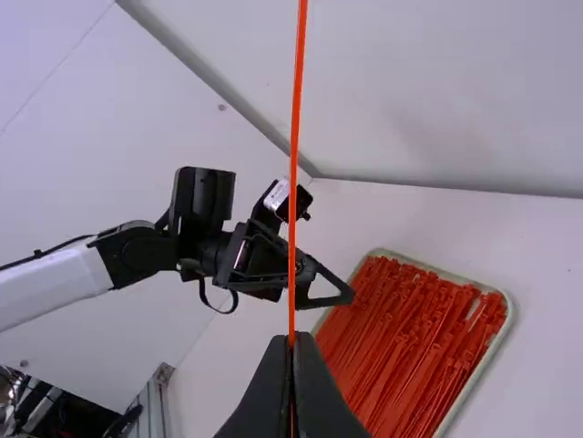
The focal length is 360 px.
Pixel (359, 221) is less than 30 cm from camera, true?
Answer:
No
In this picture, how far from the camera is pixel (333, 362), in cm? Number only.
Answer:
50.2
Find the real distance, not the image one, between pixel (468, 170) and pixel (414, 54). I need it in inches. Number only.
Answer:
7.9
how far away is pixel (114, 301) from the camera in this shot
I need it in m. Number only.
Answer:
0.835
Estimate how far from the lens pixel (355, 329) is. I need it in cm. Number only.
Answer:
51.0
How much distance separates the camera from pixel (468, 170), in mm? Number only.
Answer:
523
